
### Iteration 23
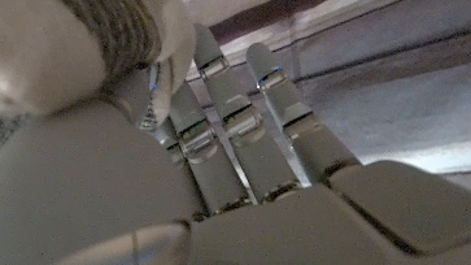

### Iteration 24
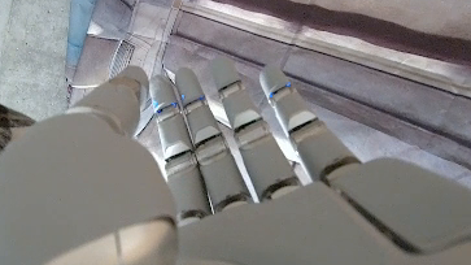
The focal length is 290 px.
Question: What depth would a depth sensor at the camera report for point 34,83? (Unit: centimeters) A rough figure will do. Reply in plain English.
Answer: The camera sees point 34,83 at a depth of 81cm.

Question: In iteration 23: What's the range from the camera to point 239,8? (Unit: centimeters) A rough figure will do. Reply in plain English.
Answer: The depth at point 239,8 is 44cm.

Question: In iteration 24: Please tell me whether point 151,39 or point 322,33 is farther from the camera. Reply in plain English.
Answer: Depth comparison of point 151,39 and point 322,33: the farther is point 151,39.

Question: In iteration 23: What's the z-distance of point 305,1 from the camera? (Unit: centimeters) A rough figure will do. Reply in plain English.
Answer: From the lens, point 305,1 is about 38cm away.

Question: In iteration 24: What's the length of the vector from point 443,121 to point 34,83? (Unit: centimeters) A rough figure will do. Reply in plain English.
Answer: A string stretched from point 443,121 to point 34,83 would measure 98cm.

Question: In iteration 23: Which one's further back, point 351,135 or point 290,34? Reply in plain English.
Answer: Of point 351,135 and point 290,34, the more distant from the viewpoint is point 290,34.

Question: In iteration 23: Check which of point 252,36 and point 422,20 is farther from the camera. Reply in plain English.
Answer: Of point 252,36 and point 422,20, the one farther from the camera is point 252,36.

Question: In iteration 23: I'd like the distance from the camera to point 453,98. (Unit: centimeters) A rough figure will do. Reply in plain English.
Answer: By my estimate, point 453,98 is 30cm from the camera.

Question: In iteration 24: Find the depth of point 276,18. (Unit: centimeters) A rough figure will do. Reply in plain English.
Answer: The picture puts point 276,18 at a depth of 55cm.

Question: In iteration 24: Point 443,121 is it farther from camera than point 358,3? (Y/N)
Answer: N

